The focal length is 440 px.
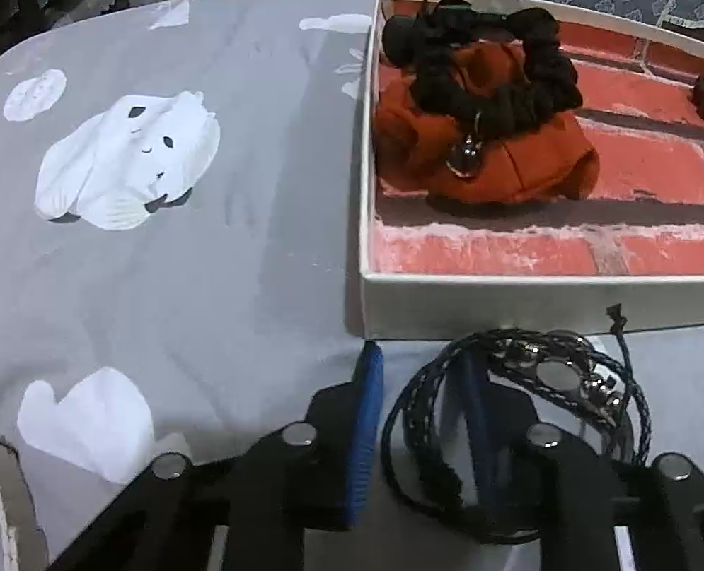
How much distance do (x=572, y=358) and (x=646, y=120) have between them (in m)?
0.182

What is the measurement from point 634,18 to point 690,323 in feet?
5.287

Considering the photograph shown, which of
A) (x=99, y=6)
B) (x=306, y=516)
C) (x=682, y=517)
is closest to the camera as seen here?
(x=682, y=517)

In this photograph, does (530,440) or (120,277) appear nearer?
(530,440)

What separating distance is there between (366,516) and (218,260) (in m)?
0.098

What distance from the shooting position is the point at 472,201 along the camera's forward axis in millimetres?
152

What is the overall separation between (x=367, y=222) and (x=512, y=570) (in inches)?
4.07

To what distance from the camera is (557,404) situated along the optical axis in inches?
4.62

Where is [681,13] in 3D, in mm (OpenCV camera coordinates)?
(1200, -1001, 1030)

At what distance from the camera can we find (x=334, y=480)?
74 mm

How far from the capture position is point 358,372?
105mm

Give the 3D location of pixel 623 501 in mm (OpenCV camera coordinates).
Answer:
(46, 40, 59)

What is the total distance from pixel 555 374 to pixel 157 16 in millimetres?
375

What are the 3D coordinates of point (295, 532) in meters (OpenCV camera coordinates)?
(-0.010, 0.040, 0.062)

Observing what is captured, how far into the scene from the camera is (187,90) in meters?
0.214

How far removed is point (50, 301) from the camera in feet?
0.459

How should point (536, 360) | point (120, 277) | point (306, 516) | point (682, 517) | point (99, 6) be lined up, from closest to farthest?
point (682, 517) < point (306, 516) < point (536, 360) < point (120, 277) < point (99, 6)

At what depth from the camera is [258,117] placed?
0.653ft

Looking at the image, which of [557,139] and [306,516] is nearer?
[306,516]

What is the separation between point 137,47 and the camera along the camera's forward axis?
0.253m

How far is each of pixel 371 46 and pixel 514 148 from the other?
89mm

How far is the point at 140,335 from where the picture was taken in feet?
0.440

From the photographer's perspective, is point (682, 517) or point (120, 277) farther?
point (120, 277)
